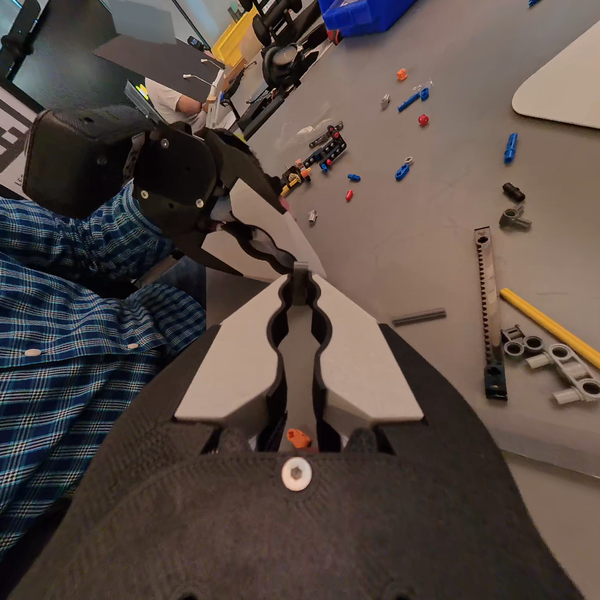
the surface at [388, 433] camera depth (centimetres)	6.0
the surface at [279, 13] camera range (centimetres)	86.6
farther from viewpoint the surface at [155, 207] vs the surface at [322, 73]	surface at [322, 73]
